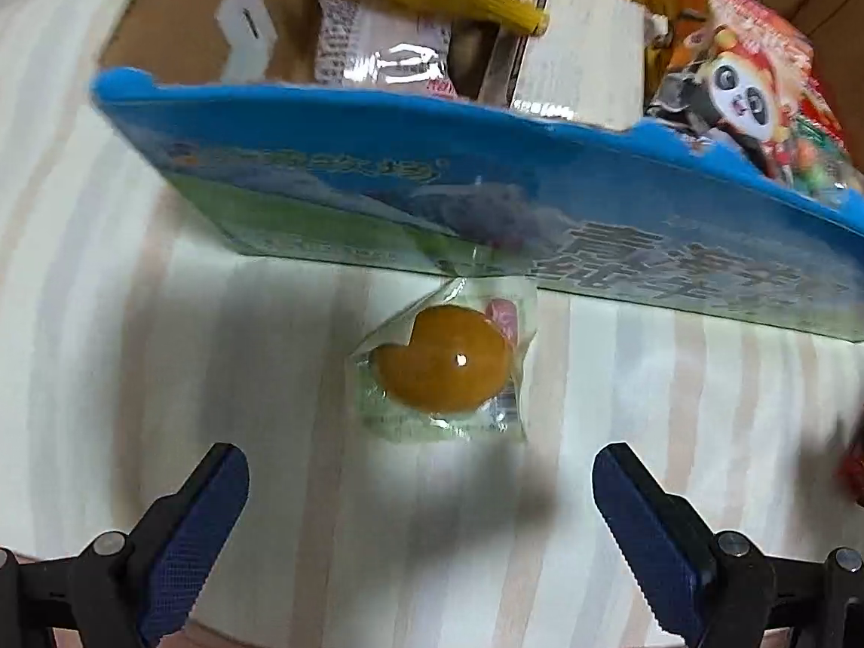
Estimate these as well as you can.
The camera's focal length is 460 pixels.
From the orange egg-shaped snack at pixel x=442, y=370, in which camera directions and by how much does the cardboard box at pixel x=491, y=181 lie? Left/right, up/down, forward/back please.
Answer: 0.007 m right, 0.044 m up, 0.063 m back
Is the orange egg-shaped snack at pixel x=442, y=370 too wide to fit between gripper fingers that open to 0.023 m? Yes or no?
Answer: Yes
